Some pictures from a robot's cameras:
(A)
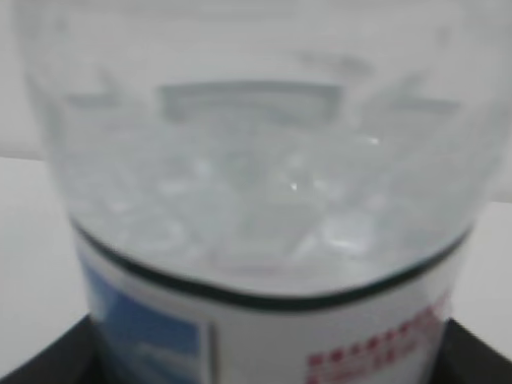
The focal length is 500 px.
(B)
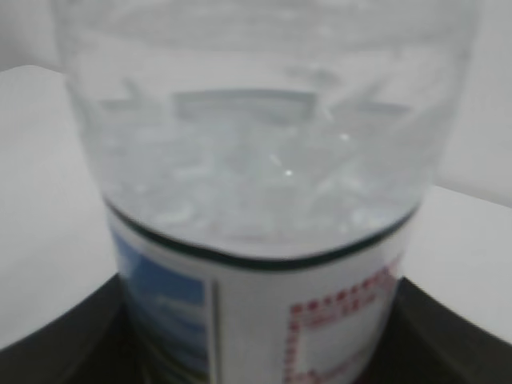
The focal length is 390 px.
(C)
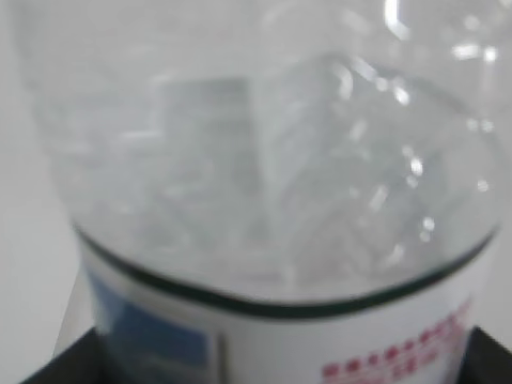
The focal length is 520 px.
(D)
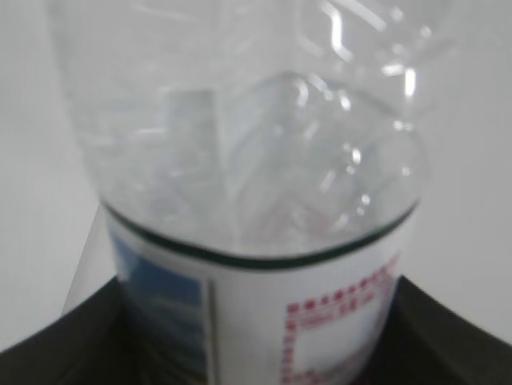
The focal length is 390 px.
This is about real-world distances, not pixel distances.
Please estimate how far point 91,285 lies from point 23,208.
Around 121 mm.
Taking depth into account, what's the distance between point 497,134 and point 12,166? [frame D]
Just about 431 mm.
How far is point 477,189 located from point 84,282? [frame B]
Best guess: 438 mm.
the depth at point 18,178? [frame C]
Somewhere near 437 mm.
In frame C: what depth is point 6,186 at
427 mm, roughly.
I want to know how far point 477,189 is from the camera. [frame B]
The depth is 464 mm.
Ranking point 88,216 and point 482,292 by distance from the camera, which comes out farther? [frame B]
Point 88,216 lies farther out.
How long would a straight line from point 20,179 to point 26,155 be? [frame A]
approx 47 mm
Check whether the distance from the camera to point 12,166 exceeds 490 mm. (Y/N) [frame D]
N
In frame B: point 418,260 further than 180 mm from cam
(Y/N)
Y
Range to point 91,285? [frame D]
I'd say 456 mm.
